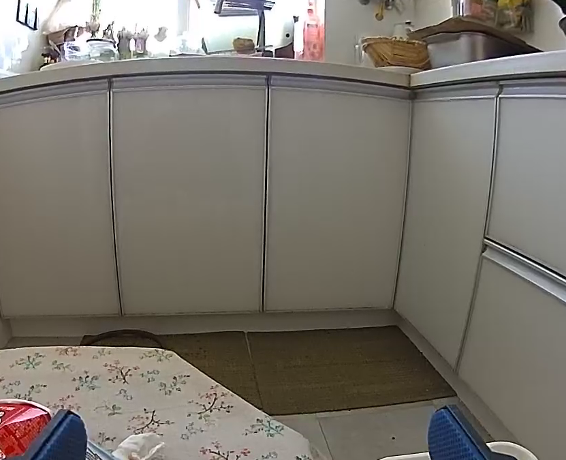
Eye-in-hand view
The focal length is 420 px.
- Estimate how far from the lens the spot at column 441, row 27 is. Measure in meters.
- approximately 0.859m
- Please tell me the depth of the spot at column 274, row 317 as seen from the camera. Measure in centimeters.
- approximately 122.8cm
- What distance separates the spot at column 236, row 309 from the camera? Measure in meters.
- approximately 1.187m
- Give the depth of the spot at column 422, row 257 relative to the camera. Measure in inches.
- approximately 43.0in
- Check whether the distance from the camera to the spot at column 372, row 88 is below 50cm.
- no
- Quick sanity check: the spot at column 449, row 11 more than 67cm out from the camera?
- yes
